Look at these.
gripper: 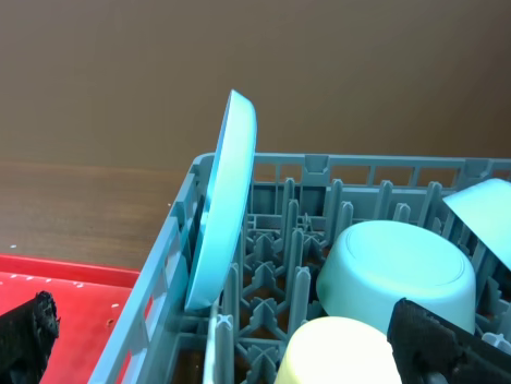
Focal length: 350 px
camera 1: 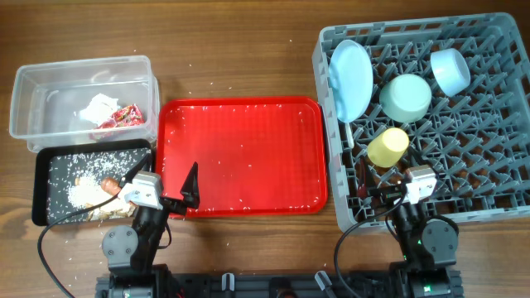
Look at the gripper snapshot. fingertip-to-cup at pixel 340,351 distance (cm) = 10
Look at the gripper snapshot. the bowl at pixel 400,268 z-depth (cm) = 25
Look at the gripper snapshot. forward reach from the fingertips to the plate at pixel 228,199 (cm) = 10
